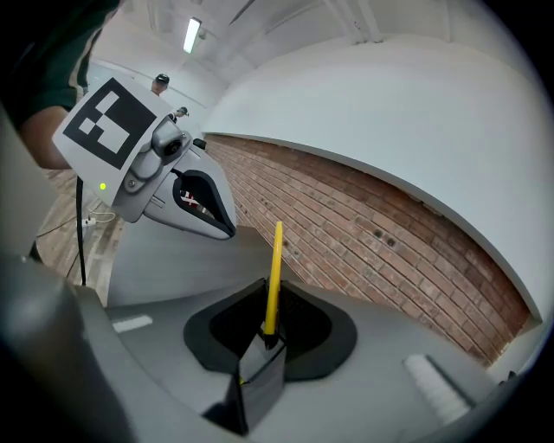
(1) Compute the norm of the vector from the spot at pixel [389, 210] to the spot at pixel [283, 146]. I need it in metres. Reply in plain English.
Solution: The actual distance between the spot at pixel [389, 210] and the spot at pixel [283, 146] is close to 0.896 m.
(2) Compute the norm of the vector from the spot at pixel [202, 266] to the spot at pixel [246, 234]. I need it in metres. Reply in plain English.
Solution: The actual distance between the spot at pixel [202, 266] and the spot at pixel [246, 234] is close to 0.426 m.
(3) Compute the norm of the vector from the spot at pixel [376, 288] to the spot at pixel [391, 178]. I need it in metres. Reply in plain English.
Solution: The actual distance between the spot at pixel [376, 288] and the spot at pixel [391, 178] is close to 0.483 m.
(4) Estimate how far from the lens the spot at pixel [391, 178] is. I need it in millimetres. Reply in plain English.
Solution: In camera coordinates, the spot at pixel [391, 178] has a depth of 429 mm.
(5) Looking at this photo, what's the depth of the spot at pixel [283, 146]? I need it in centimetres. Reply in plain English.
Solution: The distance between the lens and the spot at pixel [283, 146] is 101.8 cm.
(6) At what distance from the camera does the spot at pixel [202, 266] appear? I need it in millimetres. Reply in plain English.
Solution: The estimated depth of the spot at pixel [202, 266] from the camera is 431 mm.
